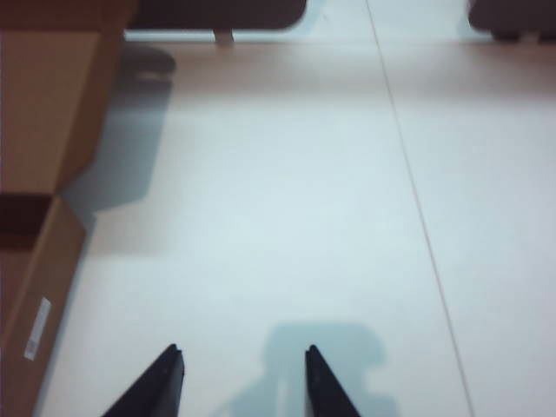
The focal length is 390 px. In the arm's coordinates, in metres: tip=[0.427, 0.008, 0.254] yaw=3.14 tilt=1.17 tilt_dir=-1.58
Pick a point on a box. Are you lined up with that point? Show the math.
Box: at (43, 131)
Going straight down, the gripper lands: below the image
Gap right in the image ≈ -0.195 m
Gap up in the image ≈ 0.218 m
Image right, in the arm's axes = (cos(yaw), sin(yaw)) = (cos(3.14), sin(3.14)) = (-1.000, 0.002)
Image up, in the arm's axes = (-sin(yaw), cos(yaw)) = (-0.002, -1.000)
Move = gap right × image right + gap up × image up = -0.195 × (-1.000, 0.002) + 0.218 × (-0.002, -1.000) = (0.195, -0.218) m
Goal = tip + move = (0.427, 0.008) + (0.195, -0.218) = (0.622, -0.210) m
Distance to move = √(0.195² + (-0.218)²) = 0.292 m
Lined up (within 0.02 m)? 0.292 ≥ 0.02, so no
